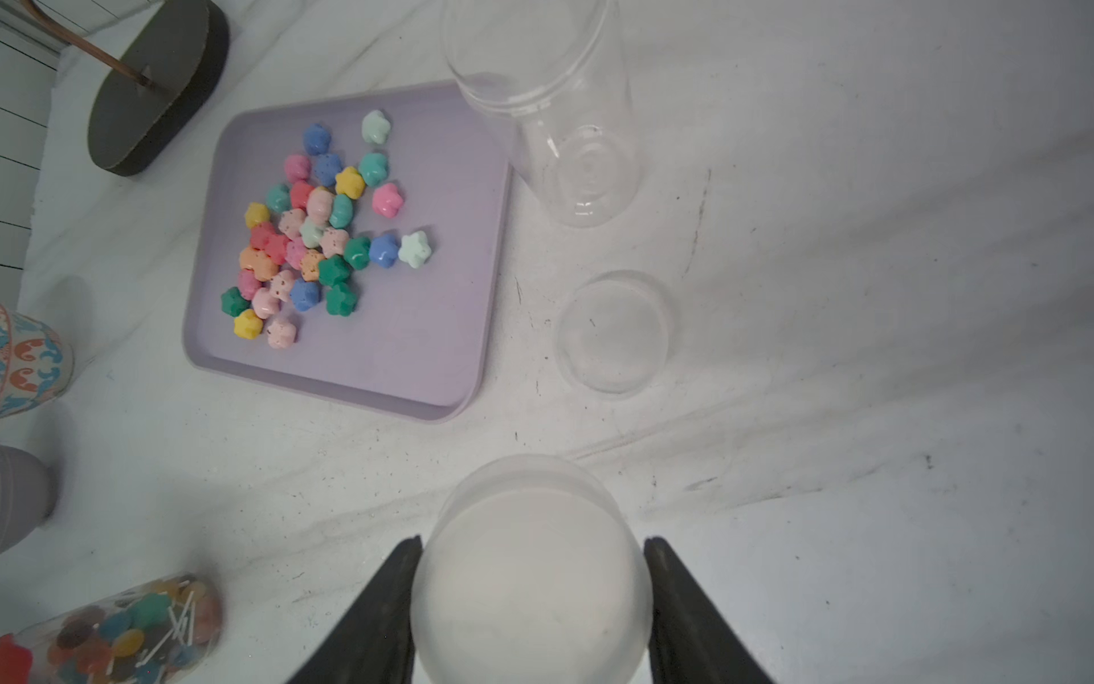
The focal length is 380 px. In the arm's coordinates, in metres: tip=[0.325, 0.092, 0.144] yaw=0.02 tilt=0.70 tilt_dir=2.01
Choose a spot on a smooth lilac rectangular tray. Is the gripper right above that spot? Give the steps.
Smooth lilac rectangular tray: pixel (413, 354)
Spot straight below the gripper: (534, 560)
Offset right in the image ≈ -0.135 m
Offset up in the image ≈ 0.071 m
Image right, in the arm's axes = (cos(yaw), sin(yaw)) = (cos(0.02), sin(0.02)) = (1.000, 0.020)
Image up, in the arm's axes = (-sin(yaw), cos(yaw)) = (-0.020, 1.000)
Move = offset right × image right + offset up × image up = -0.135 × (1.000, 0.020) + 0.071 × (-0.020, 1.000) = (-0.136, 0.068) m
Goal = tip + move = (0.325, 0.092) + (-0.136, 0.068) = (0.189, 0.160) m
Length of the move = √((-0.136)² + 0.068²) = 0.152 m
Lined up (within 0.02 m)? 0.152 ≥ 0.02, so no
